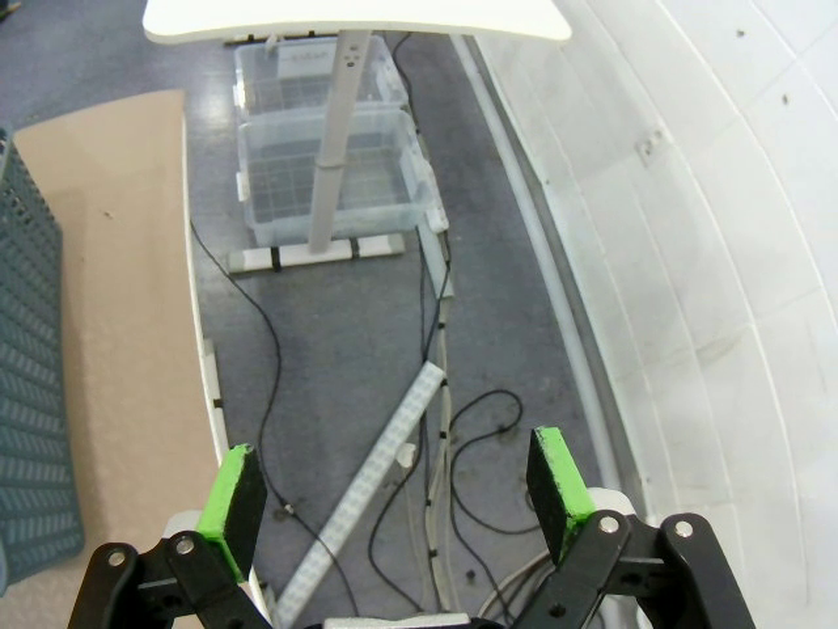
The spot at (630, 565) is 10.6 inches above the table.
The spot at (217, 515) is 9.0 inches above the table.
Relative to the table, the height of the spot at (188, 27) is 0.0 inches.
